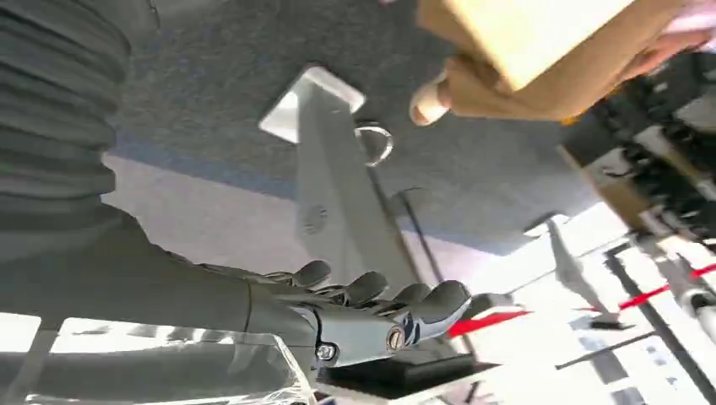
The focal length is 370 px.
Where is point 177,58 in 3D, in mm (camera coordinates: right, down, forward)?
(-541, -439, 1084)

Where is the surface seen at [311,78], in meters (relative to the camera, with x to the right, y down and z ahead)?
(-0.159, -0.422, 1.220)

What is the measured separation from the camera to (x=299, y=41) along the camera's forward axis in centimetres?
113.8

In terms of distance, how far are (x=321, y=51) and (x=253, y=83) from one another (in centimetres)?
25.0

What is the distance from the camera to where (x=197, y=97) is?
1.205m

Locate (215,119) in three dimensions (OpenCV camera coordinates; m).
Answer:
(-0.506, -0.304, 1.290)

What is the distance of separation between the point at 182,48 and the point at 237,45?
0.156m

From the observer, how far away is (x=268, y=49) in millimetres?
1132

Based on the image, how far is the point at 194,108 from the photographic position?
1.233 m

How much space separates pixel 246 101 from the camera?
1262mm

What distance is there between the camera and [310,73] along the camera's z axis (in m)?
1.208

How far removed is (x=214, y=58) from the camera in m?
1.110

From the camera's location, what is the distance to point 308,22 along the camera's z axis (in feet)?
3.603

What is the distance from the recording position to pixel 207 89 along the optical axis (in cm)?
118.8

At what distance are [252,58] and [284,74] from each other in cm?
11.9
